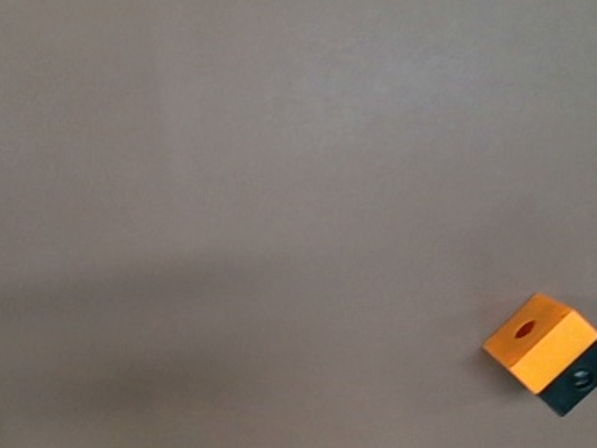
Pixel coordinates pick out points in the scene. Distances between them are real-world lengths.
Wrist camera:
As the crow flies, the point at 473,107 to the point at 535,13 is 91 millimetres.
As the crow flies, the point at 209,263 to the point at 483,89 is 289 millimetres.
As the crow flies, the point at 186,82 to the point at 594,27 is 355 millimetres.
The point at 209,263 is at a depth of 594 millimetres.
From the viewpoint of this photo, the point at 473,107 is 588 millimetres away.
